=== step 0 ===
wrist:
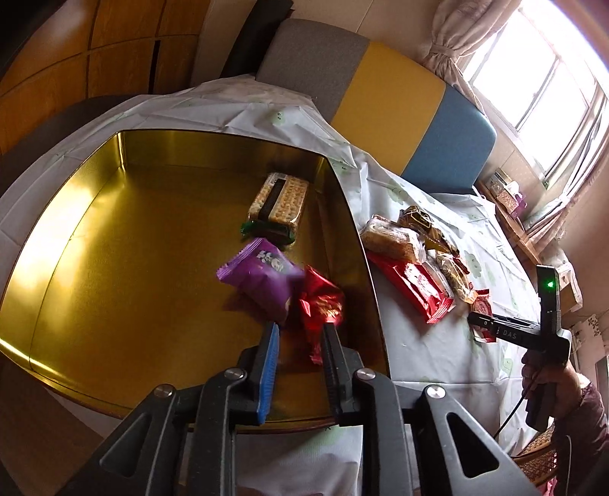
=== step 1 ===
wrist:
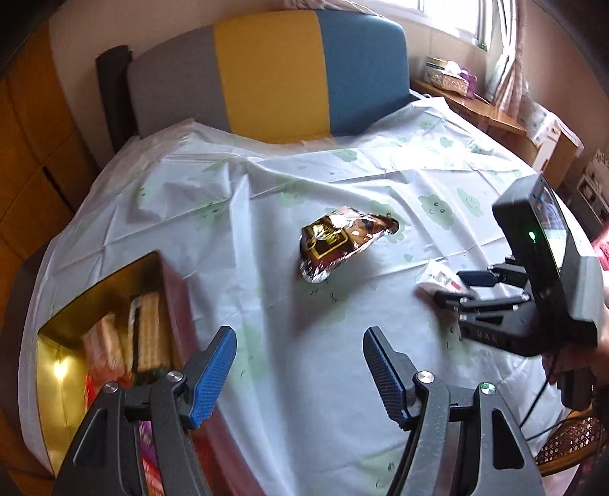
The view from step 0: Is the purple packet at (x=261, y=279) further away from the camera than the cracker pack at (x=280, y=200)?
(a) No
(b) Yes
(a)
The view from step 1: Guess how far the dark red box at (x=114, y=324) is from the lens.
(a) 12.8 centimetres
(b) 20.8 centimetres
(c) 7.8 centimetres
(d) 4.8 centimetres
(b)
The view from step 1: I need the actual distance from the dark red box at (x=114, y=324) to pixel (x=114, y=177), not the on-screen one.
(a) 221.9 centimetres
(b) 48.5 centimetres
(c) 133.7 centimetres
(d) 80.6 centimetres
(b)
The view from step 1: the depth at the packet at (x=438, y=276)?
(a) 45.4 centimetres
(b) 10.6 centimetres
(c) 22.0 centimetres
(c)
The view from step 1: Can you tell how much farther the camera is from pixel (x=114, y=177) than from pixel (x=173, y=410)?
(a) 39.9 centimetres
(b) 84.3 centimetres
(a)
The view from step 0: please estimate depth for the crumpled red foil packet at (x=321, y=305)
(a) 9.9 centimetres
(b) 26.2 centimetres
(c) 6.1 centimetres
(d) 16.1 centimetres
(d)
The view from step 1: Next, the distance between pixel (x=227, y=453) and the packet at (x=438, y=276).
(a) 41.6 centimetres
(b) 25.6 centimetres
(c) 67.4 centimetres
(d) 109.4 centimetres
(b)
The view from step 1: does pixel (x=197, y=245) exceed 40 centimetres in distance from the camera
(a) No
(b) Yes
(a)
